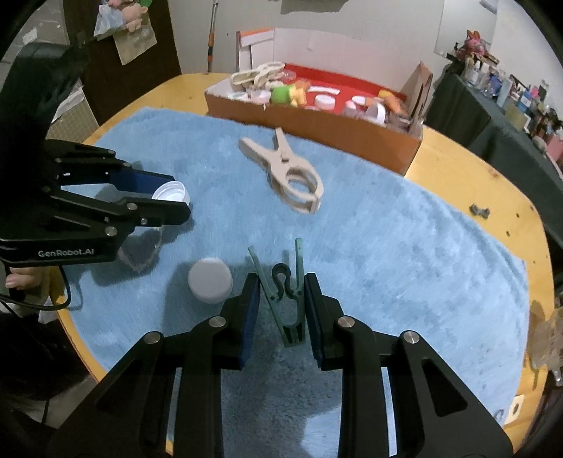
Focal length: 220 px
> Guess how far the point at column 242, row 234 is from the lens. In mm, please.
174 mm
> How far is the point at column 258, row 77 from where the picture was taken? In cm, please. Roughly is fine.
26 cm
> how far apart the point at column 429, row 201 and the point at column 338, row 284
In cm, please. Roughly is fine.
14 cm
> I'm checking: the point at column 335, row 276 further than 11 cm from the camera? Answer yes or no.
yes
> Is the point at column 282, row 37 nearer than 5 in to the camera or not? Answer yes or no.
no
